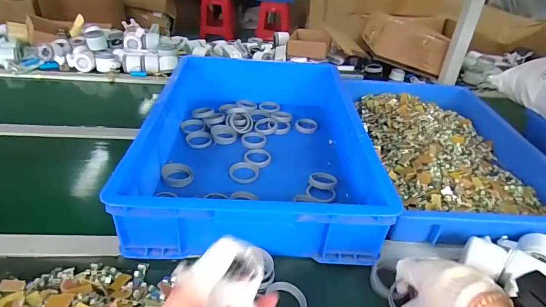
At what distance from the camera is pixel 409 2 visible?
1.79 metres

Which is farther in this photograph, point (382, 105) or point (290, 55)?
point (290, 55)

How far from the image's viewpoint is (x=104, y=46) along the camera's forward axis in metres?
1.29

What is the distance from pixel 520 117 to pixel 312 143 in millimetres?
734

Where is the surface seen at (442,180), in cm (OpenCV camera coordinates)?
(33.3, 5.2, 70.0)

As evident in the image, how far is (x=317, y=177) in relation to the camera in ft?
2.38

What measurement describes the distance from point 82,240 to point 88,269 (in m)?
0.09

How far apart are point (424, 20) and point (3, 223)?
6.126 feet

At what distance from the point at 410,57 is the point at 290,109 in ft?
1.71

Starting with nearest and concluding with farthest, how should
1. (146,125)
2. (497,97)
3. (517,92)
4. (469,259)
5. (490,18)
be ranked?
(469,259)
(146,125)
(517,92)
(497,97)
(490,18)

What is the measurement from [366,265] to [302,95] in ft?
1.97

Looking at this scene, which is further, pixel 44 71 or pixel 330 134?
pixel 44 71

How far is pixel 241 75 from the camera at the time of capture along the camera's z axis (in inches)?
40.68

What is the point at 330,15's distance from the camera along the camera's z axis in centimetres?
207.9

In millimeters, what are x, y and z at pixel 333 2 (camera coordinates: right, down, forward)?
(348, -863, 2039)

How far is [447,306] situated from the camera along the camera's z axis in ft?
1.29

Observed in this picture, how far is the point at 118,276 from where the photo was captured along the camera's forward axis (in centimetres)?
51.9

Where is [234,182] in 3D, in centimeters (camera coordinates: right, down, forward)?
(-7.8, 5.8, 71.9)

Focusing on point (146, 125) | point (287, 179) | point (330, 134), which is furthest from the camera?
point (330, 134)

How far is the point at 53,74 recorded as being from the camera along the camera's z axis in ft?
3.93

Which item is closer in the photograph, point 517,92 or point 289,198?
point 289,198

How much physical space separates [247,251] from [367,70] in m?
1.07

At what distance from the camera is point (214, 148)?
82.0 centimetres
